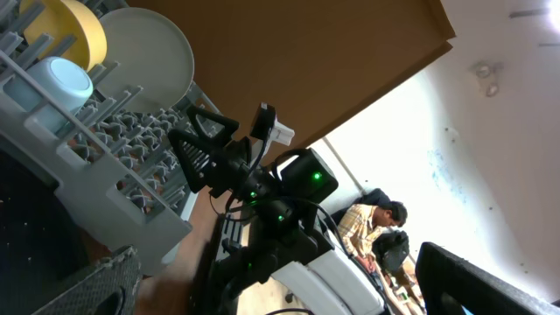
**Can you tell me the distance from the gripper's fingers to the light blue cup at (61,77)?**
0.364 m

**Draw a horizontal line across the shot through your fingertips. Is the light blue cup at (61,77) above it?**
yes

